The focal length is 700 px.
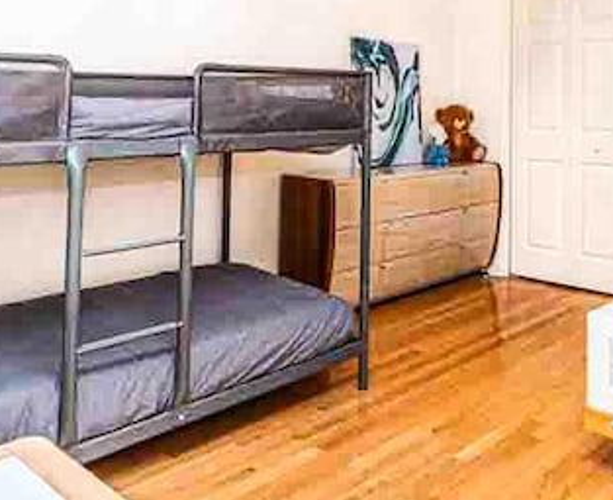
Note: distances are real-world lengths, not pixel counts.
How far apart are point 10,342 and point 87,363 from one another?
368mm

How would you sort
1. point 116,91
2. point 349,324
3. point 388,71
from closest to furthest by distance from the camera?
point 116,91 < point 349,324 < point 388,71

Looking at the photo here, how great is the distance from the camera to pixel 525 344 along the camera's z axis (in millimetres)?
3789

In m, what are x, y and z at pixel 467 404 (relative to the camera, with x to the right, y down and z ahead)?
(0.69, 0.65, 3.08)

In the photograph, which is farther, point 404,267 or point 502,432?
point 404,267

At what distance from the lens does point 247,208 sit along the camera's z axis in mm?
3985

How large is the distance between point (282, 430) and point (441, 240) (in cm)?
215

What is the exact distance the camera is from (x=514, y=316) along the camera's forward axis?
4.25m

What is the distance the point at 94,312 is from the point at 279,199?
1507 mm

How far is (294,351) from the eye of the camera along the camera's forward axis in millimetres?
2953

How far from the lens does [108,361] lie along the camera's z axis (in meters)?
2.49

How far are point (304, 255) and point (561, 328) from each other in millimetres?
1529

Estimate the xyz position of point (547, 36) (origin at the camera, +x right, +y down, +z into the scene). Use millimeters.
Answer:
(1710, -1510, 4698)

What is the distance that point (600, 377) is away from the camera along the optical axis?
251cm

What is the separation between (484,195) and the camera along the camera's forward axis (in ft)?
16.1

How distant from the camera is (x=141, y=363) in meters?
2.53

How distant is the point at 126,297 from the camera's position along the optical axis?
3.14 m

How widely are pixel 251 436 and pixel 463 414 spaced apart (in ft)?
2.88

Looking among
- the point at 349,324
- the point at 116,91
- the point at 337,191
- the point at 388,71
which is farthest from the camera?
the point at 388,71

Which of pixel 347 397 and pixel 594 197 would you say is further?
pixel 594 197

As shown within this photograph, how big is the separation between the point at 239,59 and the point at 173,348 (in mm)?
1868

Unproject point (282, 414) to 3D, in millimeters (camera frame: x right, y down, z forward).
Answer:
(-91, 662, 3010)

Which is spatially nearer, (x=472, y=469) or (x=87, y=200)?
(x=472, y=469)
